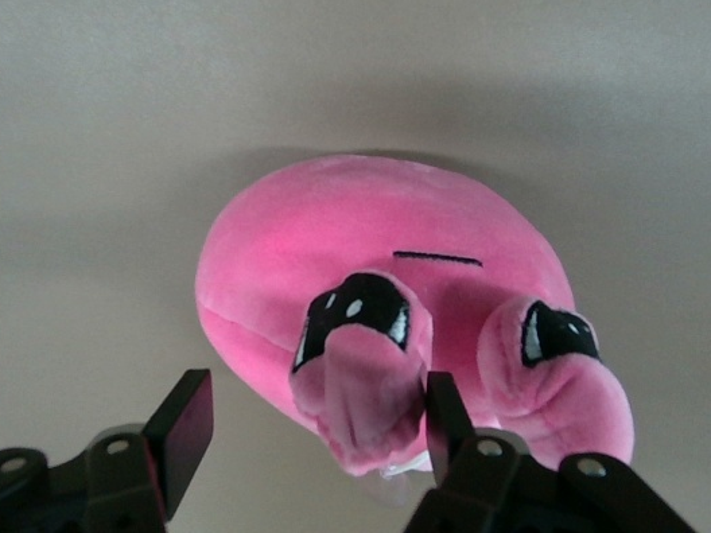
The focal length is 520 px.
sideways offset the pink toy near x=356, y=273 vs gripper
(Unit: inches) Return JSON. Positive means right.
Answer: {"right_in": 0.5}
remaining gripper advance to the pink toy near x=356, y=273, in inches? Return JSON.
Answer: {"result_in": 0.6}
